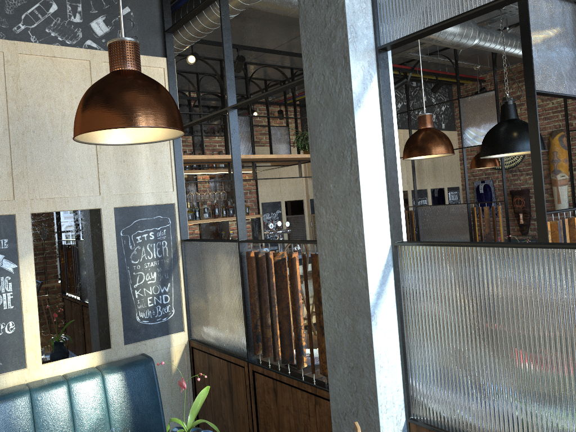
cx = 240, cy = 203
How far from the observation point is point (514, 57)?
22.1ft

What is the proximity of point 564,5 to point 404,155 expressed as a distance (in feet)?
4.31

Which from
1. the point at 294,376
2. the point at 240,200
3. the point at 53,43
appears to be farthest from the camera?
the point at 53,43

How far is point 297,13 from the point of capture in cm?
343

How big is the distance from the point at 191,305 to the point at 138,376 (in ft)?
1.70

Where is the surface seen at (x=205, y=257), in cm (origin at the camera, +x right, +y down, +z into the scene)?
(-20, 31, 277)

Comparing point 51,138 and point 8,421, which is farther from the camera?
point 51,138

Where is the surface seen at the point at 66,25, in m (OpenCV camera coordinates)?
(-0.95, -0.96, 2.68)

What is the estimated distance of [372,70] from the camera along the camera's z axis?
1674mm

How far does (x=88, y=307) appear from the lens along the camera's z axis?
265 cm

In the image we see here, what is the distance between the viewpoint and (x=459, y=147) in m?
7.83

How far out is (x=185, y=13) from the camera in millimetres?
3572

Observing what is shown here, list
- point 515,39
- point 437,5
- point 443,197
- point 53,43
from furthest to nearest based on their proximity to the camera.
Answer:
point 443,197
point 515,39
point 53,43
point 437,5

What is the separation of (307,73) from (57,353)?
74.0 inches

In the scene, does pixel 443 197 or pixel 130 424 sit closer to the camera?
pixel 130 424

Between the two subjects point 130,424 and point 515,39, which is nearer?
point 130,424

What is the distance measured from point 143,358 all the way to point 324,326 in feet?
4.18

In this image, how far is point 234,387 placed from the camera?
258 cm

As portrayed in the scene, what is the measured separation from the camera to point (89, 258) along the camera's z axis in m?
2.67

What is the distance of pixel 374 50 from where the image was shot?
1.69 m

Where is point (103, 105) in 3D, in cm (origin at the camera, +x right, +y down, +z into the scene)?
(-42, -29, 150)

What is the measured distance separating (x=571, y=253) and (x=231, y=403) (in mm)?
1879

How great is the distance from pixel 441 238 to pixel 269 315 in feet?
15.0
